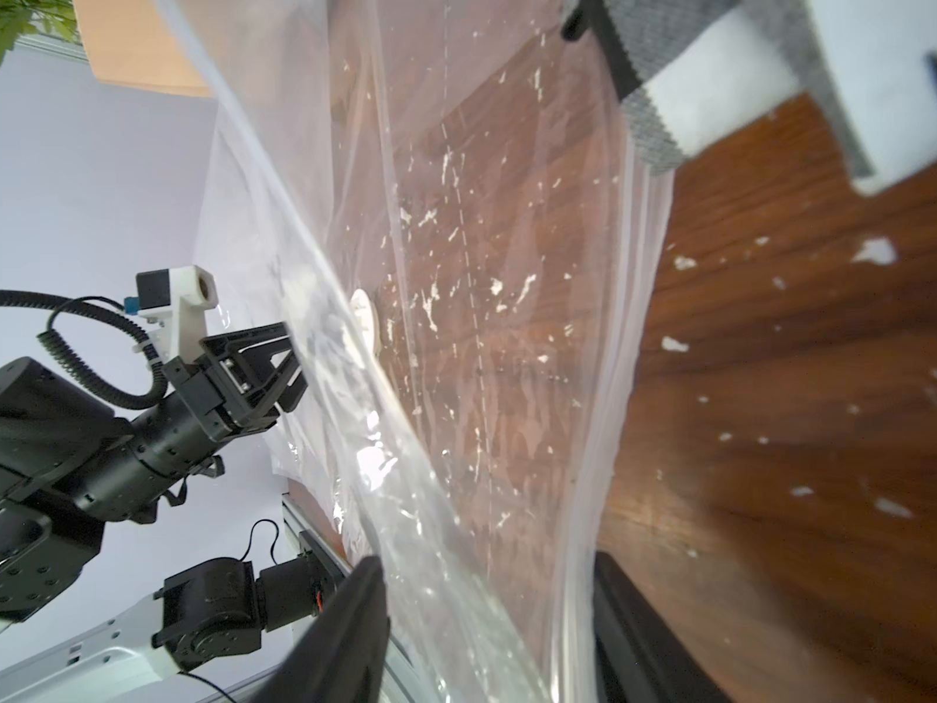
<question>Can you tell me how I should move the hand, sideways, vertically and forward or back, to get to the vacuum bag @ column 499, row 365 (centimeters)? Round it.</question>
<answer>2 right / 1 up / 9 forward</answer>
